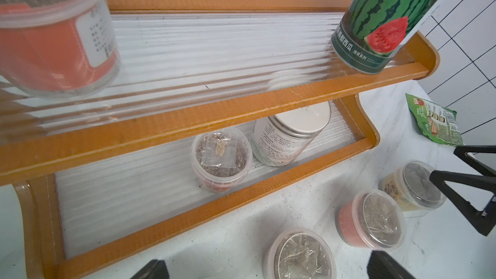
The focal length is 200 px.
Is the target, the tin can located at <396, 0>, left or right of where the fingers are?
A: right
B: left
A

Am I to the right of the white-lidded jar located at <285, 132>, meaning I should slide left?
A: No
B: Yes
A

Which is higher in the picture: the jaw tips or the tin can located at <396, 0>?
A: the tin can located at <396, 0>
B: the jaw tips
A

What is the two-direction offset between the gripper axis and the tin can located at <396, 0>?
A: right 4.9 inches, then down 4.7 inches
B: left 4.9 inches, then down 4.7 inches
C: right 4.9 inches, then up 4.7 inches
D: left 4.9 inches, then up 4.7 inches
C

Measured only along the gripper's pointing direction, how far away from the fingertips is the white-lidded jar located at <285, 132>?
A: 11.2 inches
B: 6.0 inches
B

